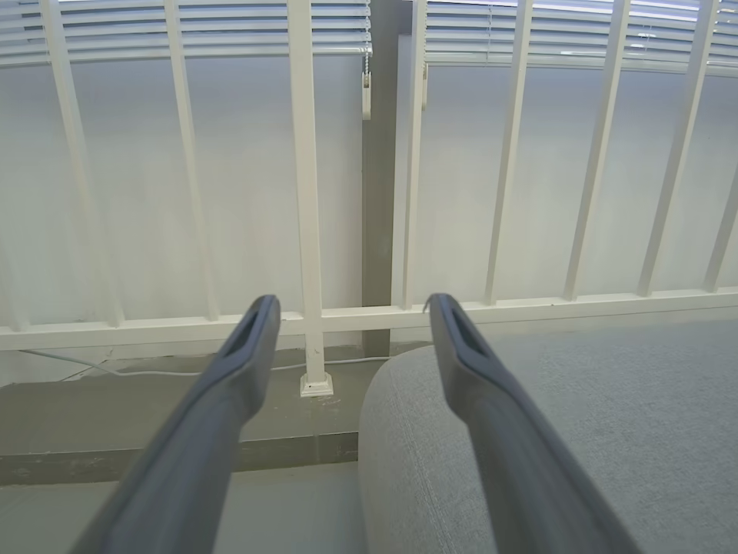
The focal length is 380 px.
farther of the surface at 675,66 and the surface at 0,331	The surface at 675,66.
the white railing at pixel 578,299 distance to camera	87 cm.
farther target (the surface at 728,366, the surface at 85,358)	The surface at 85,358.
